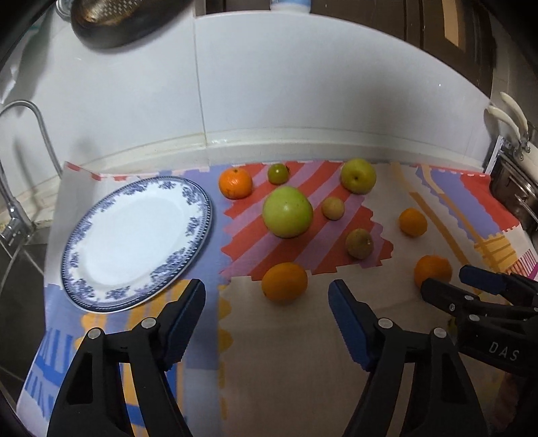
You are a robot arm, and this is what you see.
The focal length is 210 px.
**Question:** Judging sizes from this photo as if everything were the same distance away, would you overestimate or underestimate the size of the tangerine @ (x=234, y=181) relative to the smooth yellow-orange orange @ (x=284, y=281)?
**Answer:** Underestimate

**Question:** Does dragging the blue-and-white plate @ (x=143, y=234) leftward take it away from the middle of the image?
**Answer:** Yes

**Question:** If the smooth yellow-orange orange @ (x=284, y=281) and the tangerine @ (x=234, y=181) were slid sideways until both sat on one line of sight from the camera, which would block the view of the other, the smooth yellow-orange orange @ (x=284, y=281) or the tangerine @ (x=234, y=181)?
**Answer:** The smooth yellow-orange orange

